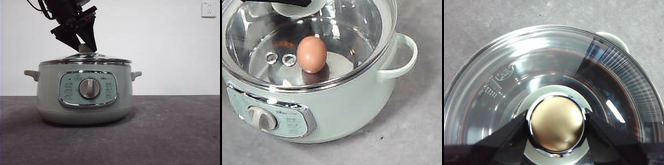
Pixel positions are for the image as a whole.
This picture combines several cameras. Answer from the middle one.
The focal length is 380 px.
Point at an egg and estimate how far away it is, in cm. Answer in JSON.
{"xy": [313, 54], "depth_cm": 51.6}
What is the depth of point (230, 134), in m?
0.56
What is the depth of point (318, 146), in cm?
54.5
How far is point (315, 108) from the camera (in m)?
0.46
